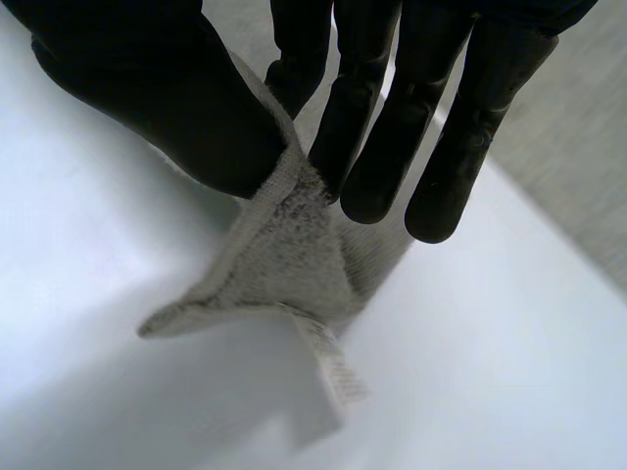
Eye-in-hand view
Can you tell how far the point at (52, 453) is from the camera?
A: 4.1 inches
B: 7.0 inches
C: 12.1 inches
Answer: B
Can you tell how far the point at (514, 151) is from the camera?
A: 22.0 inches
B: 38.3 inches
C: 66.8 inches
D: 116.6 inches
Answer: A
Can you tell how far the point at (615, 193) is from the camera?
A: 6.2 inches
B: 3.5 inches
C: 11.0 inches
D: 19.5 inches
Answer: D
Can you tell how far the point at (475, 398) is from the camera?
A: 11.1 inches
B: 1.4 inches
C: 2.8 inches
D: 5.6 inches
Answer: A
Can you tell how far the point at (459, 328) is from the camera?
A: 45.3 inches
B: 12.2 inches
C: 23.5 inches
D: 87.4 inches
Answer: B
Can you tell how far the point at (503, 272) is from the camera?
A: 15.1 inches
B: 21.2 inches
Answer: A
